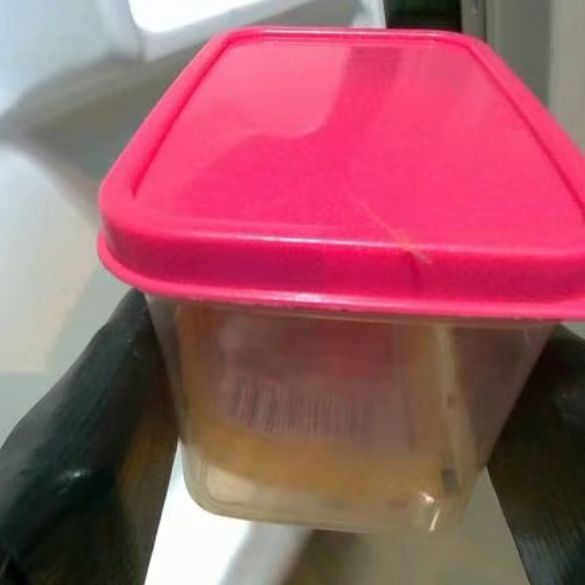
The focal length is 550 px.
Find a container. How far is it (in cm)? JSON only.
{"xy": [353, 219], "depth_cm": 6.2}
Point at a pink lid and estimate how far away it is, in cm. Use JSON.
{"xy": [356, 171], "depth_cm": 7.4}
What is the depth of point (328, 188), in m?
0.07
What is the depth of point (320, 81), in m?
0.10
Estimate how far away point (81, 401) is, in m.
0.06
